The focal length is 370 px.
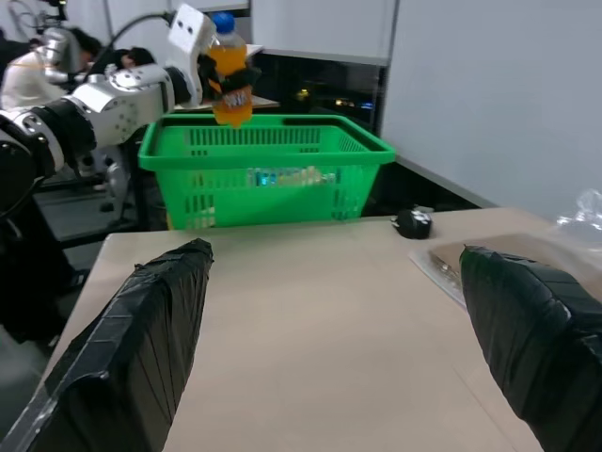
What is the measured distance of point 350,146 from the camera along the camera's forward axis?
2.413 ft

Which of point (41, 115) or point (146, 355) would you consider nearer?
point (146, 355)

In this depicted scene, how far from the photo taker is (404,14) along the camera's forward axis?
107.2cm

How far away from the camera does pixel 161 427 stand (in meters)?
0.068

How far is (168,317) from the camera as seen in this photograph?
0.072 meters

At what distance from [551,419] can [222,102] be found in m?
0.500

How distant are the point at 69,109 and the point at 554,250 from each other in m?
0.593

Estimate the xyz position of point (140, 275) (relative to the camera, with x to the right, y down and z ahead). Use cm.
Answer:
(-3.2, 1.0, 7.7)

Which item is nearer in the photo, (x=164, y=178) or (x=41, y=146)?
(x=41, y=146)

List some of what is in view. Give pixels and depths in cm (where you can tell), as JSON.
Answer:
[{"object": "small orange soda bottle", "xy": [227, 58], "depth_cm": 46.0}, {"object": "green basket", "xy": [264, 169]}]

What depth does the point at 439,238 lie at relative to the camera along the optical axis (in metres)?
0.580

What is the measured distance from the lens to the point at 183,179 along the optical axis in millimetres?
556

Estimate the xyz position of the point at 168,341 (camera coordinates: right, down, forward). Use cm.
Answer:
(-2.5, 2.3, 7.2)

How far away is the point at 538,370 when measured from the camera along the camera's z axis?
0.225 feet

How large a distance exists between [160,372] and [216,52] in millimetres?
455

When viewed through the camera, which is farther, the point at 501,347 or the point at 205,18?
the point at 205,18

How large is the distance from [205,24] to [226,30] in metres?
0.043

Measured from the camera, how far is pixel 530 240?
0.515 m
